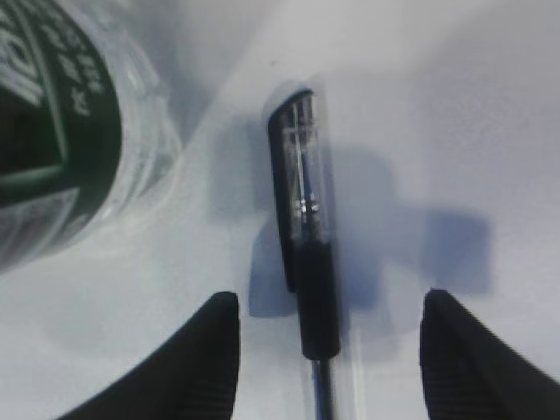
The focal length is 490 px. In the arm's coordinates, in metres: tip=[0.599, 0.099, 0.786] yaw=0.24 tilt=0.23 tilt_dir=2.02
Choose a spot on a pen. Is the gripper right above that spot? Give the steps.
Pen: at (305, 238)
Spot straight below the gripper: (329, 318)
Gap right in the picture ≈ -0.006 m
Gap up in the picture ≈ 0.021 m
Picture right, in the arm's axes = (cos(yaw), sin(yaw)) = (cos(0.24), sin(0.24)) = (0.971, 0.238)
Picture up, in the arm's axes = (-sin(yaw), cos(yaw)) = (-0.238, 0.971)
Move = gap right × picture right + gap up × picture up = -0.006 × (0.971, 0.238) + 0.021 × (-0.238, 0.971) = (-0.011, 0.019) m
Goal = tip + move = (0.599, 0.099) + (-0.011, 0.019) = (0.588, 0.118) m
Distance to move = √((-0.011)² + 0.019²) = 0.022 m
Lined up (within 0.02 m)? 0.022 ≥ 0.02, so no
